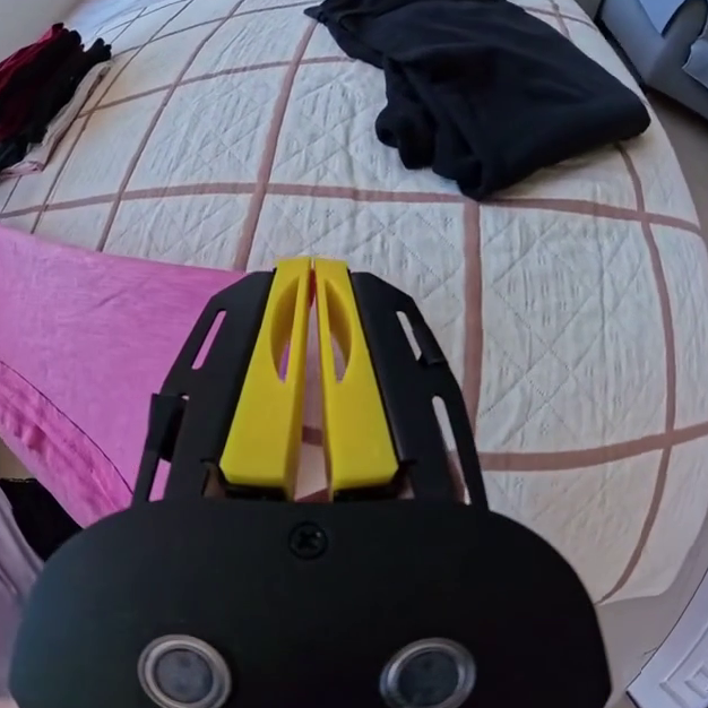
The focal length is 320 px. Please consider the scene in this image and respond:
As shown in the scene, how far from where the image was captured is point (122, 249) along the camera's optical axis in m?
0.26

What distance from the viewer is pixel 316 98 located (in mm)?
259

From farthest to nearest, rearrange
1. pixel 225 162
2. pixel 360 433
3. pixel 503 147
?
pixel 225 162
pixel 503 147
pixel 360 433

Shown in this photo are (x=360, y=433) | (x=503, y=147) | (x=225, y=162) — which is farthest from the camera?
(x=225, y=162)

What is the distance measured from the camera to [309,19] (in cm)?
28.3

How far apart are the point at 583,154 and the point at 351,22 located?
0.32 m

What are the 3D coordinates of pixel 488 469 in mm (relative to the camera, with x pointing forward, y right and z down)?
(202, 91, 80)

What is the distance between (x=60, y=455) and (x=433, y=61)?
0.55m

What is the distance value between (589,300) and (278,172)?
288mm

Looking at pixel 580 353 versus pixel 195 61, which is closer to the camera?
pixel 580 353

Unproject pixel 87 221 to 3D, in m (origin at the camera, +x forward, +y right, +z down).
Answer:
(0.269, -0.320, -0.149)

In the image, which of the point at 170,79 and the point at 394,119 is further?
the point at 170,79

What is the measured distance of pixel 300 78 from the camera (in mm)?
265

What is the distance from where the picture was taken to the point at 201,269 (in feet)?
0.79

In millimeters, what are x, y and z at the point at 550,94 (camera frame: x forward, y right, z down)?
(192, 188, -219)

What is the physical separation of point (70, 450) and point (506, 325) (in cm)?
42.2

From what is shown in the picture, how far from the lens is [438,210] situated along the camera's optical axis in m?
0.23

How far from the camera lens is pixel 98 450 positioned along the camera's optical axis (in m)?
0.23

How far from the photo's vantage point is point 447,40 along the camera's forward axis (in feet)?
0.74

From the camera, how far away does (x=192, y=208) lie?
25.5cm

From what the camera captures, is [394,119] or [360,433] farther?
[394,119]

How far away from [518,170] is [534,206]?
0.03 m

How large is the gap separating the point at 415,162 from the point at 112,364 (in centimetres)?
32.6
